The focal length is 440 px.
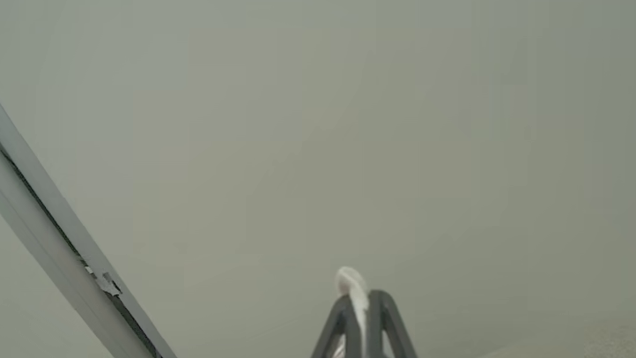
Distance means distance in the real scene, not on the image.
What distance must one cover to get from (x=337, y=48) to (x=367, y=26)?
0.038 m

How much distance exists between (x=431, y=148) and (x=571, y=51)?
0.599 ft

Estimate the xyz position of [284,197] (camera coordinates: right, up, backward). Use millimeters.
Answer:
(-38, -22, -516)

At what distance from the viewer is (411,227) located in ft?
1.731

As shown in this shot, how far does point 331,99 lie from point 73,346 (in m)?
0.455

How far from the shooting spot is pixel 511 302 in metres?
0.560

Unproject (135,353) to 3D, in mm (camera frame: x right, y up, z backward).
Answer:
(-241, -230, -571)

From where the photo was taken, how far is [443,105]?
486 millimetres

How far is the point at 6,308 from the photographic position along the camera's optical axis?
54.5 centimetres

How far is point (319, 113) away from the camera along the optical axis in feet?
1.602

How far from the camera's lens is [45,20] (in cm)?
46.2

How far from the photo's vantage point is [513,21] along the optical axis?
1.508 ft

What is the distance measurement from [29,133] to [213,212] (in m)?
0.207

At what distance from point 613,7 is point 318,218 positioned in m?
0.396

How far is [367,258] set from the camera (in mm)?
539

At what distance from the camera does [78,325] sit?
1.820 ft

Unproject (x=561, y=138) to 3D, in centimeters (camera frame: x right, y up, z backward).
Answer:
(28.8, 4.8, -49.7)

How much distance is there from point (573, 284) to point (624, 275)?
0.075 metres
